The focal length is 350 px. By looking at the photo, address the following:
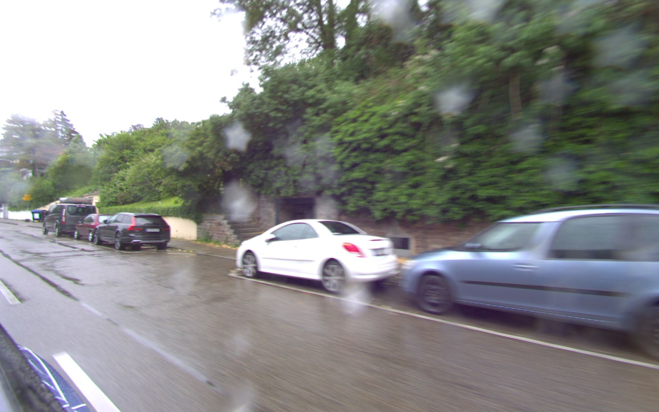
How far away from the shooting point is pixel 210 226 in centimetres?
1597

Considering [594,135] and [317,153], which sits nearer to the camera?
[594,135]

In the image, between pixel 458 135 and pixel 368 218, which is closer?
pixel 458 135

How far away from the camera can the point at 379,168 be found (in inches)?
414

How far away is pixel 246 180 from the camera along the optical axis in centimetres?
1478

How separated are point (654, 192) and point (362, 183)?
665 centimetres

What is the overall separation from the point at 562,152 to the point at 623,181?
122 cm

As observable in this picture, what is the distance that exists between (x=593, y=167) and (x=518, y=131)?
163 cm

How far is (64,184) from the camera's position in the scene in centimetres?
4285

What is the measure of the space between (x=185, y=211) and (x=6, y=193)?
62969 millimetres

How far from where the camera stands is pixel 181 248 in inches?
710

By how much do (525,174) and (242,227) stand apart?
39.3 ft

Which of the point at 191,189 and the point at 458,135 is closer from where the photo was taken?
the point at 458,135

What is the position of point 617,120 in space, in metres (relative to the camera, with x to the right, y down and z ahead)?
(5.58, -1.61, 6.76)

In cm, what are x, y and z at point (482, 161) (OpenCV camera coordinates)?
(373, -105, 847)

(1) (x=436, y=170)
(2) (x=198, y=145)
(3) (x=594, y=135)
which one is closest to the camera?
(3) (x=594, y=135)

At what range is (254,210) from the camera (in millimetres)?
16267

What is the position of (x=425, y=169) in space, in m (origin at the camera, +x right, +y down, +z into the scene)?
(2.70, -1.00, 9.77)

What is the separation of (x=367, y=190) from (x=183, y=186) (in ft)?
31.3

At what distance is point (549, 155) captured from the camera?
784 centimetres

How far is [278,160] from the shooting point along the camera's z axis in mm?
13229

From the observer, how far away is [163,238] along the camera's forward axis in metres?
14.3

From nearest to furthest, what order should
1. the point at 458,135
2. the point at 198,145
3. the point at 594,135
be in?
the point at 594,135
the point at 458,135
the point at 198,145
